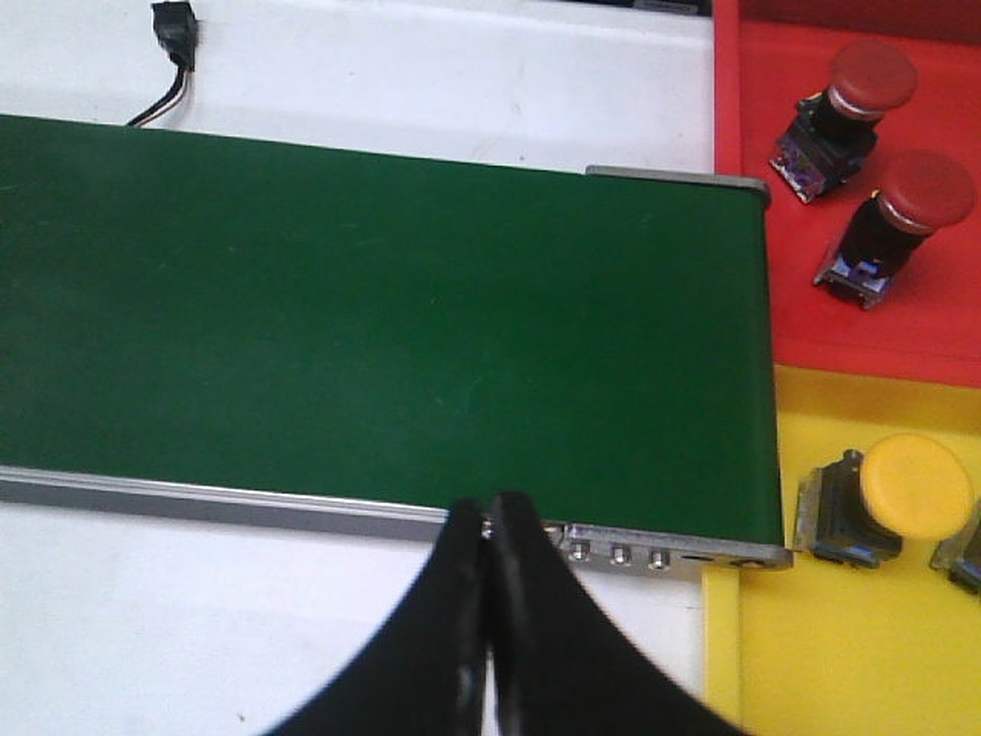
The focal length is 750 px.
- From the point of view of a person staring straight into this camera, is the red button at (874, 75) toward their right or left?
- Left
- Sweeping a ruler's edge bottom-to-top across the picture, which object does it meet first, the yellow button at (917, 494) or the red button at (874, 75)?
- The yellow button
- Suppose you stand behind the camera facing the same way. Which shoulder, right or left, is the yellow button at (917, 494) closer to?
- Right
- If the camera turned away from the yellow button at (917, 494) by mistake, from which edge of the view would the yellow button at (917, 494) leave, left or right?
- Right
